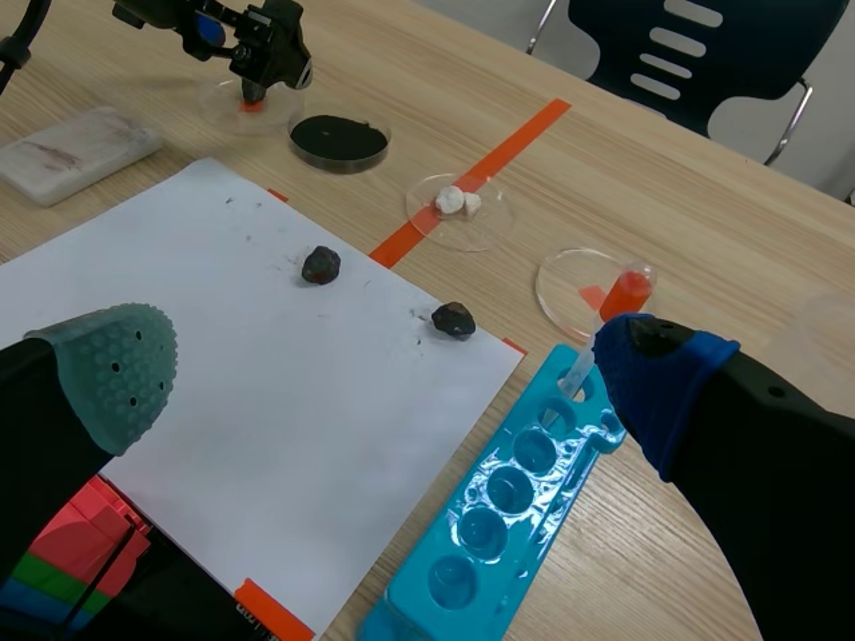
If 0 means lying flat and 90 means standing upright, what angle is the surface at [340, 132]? 1 deg
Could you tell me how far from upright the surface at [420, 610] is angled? 81 deg
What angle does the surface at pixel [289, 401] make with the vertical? 90 deg
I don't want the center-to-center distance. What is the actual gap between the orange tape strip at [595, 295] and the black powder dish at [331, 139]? 20.1 centimeters
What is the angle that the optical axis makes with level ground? 53 deg
